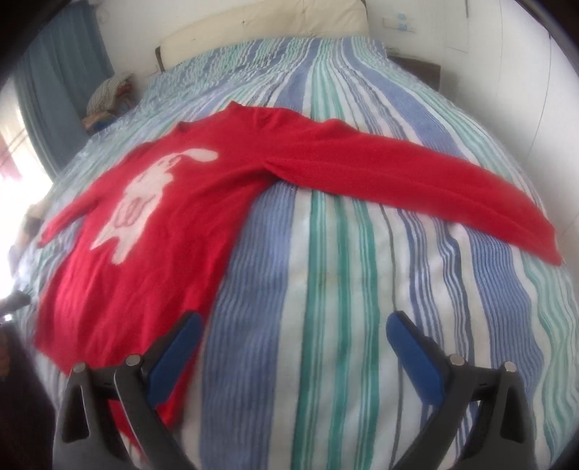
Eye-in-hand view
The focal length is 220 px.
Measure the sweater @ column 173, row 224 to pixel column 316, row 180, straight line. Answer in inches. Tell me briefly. Close to 5.7 in.
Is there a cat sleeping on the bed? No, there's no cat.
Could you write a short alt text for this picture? A red garment with a white print is spread out on a striped bed in front of a robot's gripper.
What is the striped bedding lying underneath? A red long-sleeved top
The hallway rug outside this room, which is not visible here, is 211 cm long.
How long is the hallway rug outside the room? The hallway rug is 211 cm long.
